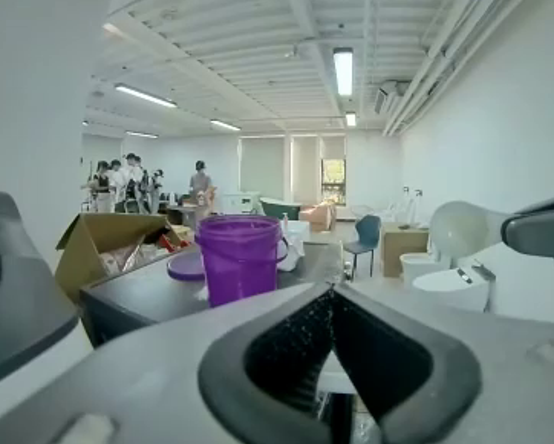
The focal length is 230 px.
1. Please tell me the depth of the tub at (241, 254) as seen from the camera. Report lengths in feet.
1.3 ft
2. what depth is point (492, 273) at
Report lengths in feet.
4.8 ft
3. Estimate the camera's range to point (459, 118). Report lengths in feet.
6.1 ft
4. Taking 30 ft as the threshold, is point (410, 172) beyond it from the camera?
no
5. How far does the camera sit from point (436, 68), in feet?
5.2 ft
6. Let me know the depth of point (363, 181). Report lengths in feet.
15.2 ft
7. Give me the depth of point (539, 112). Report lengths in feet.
2.4 ft
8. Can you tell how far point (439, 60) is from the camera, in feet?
4.8 ft
